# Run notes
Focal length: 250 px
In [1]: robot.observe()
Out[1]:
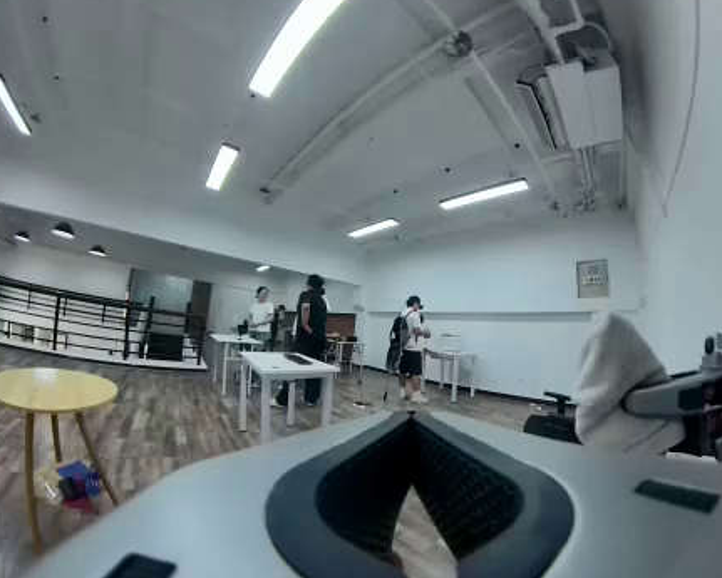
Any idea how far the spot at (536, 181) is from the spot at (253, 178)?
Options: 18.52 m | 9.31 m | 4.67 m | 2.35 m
4.67 m
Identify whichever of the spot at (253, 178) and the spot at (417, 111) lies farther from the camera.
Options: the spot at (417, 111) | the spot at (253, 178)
the spot at (253, 178)
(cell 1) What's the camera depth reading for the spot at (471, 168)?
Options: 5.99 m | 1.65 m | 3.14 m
3.14 m
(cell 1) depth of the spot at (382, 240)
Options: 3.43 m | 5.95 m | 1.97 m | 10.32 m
5.95 m
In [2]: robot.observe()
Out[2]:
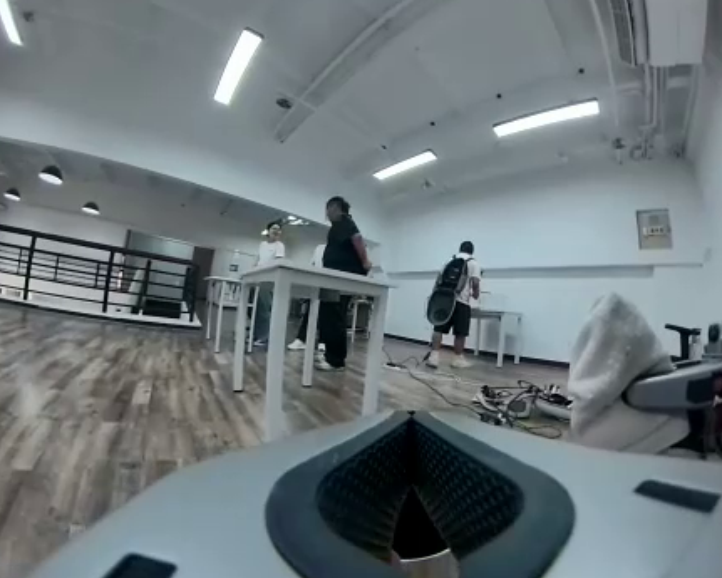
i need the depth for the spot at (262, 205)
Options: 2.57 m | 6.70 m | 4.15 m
4.15 m
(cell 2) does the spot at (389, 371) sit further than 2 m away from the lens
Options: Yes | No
Yes
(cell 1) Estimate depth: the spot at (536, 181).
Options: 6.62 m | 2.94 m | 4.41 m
2.94 m
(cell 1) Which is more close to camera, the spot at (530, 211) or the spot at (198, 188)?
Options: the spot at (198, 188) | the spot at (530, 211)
the spot at (530, 211)
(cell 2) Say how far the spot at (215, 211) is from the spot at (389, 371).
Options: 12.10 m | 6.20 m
6.20 m
